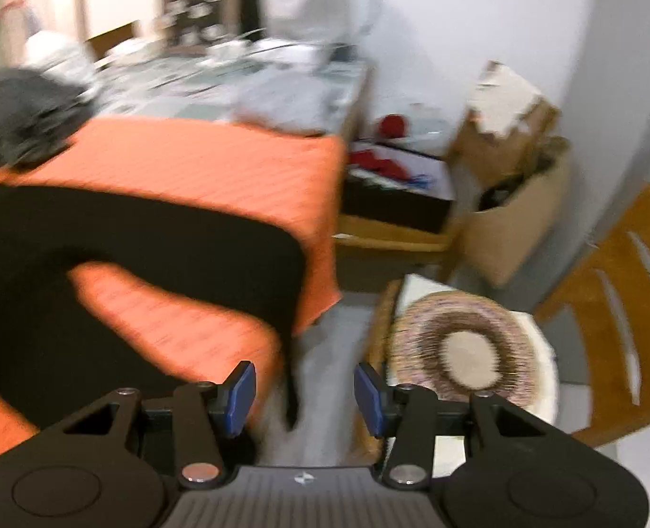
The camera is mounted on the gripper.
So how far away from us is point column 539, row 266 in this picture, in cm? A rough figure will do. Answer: 99
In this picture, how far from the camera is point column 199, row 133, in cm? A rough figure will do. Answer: 52
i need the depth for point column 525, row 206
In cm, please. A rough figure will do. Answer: 69
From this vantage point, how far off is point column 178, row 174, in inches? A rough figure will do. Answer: 17
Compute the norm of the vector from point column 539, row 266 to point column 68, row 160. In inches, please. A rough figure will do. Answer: 49
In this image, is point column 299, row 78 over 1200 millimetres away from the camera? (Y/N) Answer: N
